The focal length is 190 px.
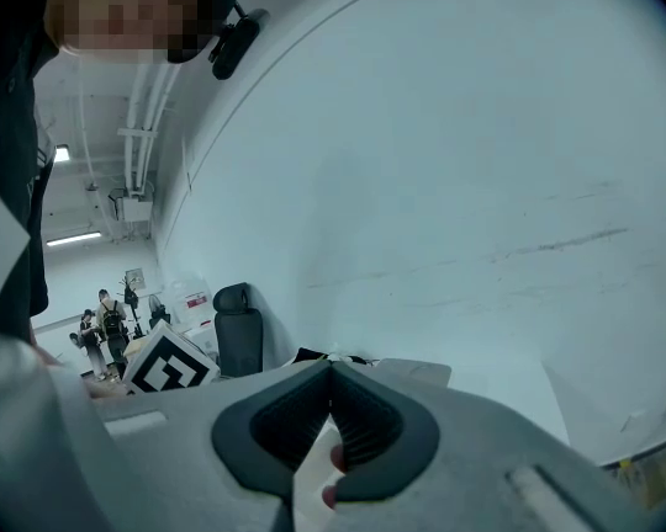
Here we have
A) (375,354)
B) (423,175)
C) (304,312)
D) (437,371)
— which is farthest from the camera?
(304,312)

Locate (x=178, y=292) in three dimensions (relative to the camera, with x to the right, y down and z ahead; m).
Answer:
(-1.306, 0.213, 1.312)

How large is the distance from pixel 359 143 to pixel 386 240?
308mm

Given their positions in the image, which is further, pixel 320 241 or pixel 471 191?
pixel 320 241

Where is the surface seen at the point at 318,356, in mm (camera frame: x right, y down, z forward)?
(-61, 382, 738)

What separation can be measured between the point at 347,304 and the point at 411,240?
12.03 inches

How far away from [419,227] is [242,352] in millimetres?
1046

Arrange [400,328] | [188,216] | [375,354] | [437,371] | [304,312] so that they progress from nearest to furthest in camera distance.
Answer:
1. [437,371]
2. [400,328]
3. [375,354]
4. [304,312]
5. [188,216]

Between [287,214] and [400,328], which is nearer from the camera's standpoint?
[400,328]

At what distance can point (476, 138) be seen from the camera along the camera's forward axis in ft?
1.099

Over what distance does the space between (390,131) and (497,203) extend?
0.340m

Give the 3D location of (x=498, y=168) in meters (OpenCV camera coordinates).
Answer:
(0.385, -0.234, 0.323)

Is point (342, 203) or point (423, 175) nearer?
point (423, 175)

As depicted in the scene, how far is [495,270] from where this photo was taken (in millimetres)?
369

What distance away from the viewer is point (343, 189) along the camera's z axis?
57.0 cm

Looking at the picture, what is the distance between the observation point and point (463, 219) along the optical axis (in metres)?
0.397

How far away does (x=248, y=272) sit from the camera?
987 millimetres

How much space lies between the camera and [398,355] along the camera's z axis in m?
0.553

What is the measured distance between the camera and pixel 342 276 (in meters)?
0.631

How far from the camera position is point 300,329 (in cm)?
81.3

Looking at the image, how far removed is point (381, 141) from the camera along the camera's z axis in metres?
0.470

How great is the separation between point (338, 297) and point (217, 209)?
3.330 feet

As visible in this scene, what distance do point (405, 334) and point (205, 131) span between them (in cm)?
184.1
